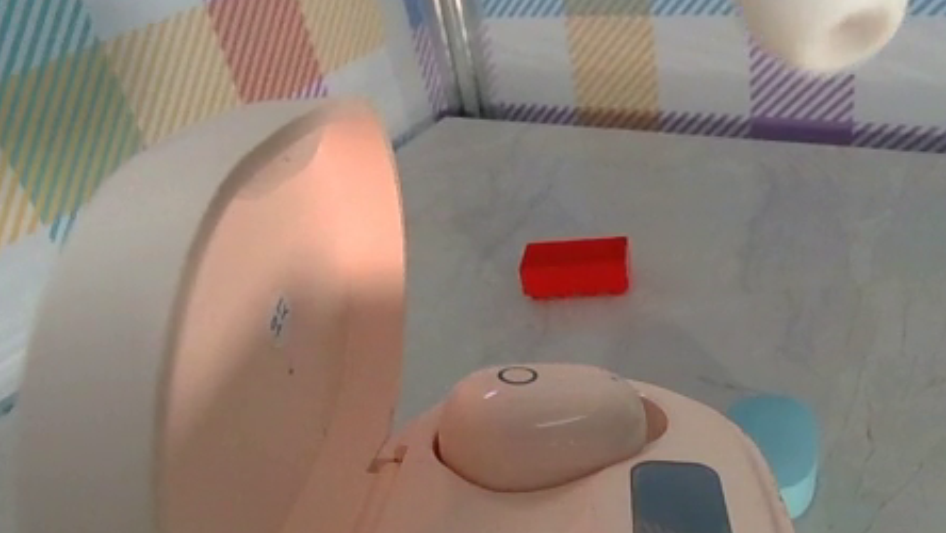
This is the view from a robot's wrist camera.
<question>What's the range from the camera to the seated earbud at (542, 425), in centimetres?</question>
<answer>7.9cm</answer>
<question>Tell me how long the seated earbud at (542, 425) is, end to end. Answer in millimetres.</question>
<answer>20mm</answer>
